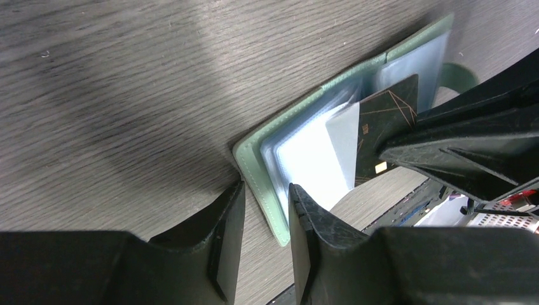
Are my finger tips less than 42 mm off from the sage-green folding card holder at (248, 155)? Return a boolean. true
